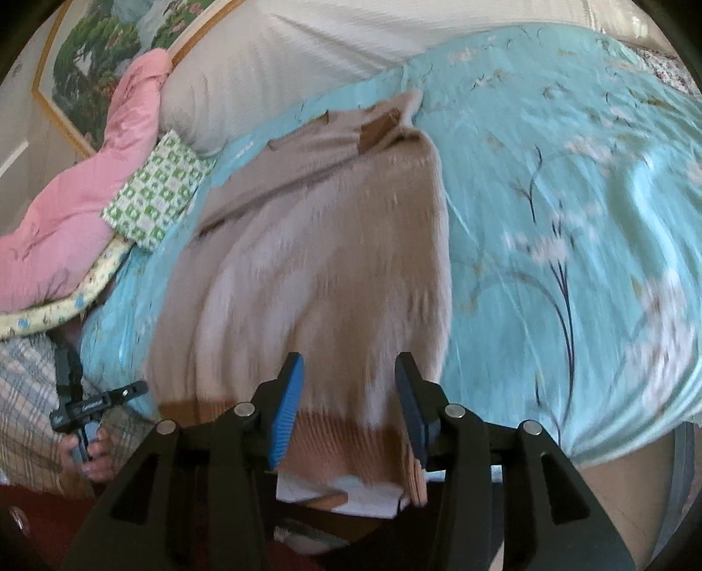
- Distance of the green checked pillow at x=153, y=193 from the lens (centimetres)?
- The depth is 56.3 cm.
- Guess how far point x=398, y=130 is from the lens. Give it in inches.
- The depth is 10.8 in.
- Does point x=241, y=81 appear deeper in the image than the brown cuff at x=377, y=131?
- Yes
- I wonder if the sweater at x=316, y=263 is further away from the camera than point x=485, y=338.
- Yes
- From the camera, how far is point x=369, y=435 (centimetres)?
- I'd estimate 13.7 cm.
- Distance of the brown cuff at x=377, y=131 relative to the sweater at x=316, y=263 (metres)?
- It's about 0.204 m.
